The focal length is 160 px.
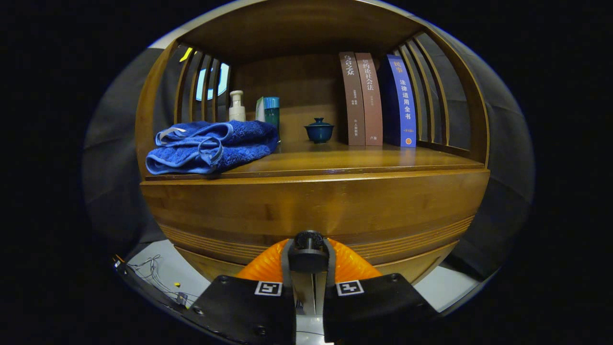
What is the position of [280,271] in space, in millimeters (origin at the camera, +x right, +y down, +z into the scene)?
(-19, 68, 82)

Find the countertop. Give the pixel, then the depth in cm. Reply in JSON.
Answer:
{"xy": [364, 162], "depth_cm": 15.1}

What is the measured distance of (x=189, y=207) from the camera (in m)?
0.13

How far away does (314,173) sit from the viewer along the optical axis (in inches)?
5.20

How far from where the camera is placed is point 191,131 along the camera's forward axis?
0.18m

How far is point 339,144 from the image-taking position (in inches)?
12.80

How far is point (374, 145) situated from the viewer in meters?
0.30

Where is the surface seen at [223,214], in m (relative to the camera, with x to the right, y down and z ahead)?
(-0.082, 0.039, 0.129)

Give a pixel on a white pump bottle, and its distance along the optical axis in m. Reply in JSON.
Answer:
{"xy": [236, 106], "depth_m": 0.325}

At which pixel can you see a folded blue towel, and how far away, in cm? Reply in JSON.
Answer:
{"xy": [210, 146], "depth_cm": 13.8}

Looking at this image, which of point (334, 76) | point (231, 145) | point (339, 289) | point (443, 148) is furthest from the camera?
point (334, 76)

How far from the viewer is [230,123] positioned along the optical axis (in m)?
0.16

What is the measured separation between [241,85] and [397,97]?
47.3cm

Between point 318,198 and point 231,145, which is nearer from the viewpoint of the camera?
point 318,198

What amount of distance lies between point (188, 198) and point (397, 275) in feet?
0.62

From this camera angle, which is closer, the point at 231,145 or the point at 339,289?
the point at 339,289

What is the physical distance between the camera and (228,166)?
5.85 inches

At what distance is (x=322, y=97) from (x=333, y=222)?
436 millimetres

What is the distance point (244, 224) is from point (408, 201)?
15.2cm

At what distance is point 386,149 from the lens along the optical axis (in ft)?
0.81

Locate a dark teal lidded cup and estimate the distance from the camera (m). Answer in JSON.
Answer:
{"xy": [319, 130], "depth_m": 0.343}

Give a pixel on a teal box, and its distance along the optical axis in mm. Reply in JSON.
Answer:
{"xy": [269, 111], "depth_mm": 329}
